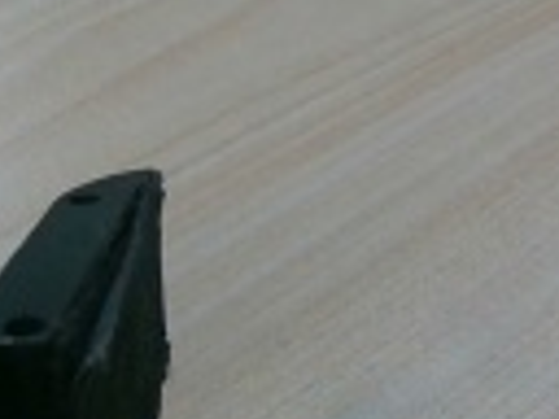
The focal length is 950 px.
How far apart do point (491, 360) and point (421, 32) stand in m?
0.088

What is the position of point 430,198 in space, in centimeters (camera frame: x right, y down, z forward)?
(3.0, -0.2, 18.7)

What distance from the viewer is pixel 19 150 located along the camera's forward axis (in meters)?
0.200

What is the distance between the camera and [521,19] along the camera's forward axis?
0.221m

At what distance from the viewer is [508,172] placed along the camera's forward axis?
0.626 feet

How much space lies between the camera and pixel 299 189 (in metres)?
0.190

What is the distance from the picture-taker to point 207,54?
21.8 cm

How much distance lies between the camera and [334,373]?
163mm

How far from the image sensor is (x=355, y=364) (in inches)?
6.45

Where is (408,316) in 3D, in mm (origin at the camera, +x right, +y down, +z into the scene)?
(23, 19, 170)

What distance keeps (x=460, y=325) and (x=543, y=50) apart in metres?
0.079

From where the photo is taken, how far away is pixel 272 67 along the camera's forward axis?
0.214 meters

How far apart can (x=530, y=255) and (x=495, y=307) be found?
0.047ft

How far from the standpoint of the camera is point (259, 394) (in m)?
0.161

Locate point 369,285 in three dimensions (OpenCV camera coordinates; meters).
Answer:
(0.017, 0.014, 0.174)

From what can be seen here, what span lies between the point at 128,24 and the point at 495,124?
90 millimetres

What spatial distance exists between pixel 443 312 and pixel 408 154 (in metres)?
0.039
